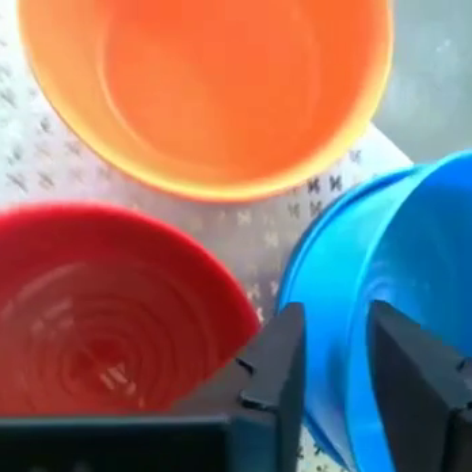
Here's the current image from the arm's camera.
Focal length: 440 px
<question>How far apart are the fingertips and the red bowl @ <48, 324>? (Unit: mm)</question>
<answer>~125 mm</answer>
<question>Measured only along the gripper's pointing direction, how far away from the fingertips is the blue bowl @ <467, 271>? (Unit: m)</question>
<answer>~0.058 m</answer>
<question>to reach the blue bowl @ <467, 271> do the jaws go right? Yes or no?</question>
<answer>Yes</answer>
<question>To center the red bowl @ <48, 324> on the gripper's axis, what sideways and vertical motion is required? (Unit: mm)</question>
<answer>Left 108 mm / down 34 mm</answer>
